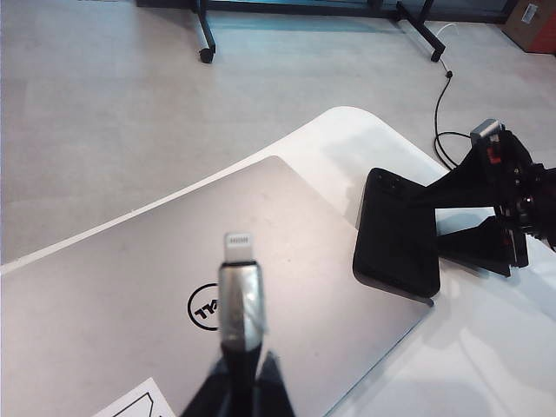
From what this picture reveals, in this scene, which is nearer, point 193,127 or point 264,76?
point 193,127

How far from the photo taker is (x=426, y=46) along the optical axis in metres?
2.348

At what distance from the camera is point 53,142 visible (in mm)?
1351

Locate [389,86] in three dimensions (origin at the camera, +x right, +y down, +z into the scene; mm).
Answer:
(523, -618, 1986)

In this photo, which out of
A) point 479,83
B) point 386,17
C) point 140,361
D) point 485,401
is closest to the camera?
point 140,361

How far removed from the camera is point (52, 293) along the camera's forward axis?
299 mm

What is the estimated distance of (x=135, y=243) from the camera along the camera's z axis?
13.37 inches

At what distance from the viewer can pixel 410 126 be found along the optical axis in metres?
1.787

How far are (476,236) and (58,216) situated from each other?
1.154 m

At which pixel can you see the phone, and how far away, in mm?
(395, 234), 392 mm

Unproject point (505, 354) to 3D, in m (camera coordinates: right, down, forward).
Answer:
(0.199, 0.131, 0.359)

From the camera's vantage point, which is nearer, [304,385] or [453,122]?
[304,385]

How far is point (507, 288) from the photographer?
406mm

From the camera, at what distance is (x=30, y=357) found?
10.56 inches

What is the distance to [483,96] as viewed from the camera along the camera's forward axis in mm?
2072

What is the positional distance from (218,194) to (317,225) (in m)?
0.103

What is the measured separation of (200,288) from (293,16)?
232.3 cm

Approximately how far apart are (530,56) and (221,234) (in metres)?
2.878
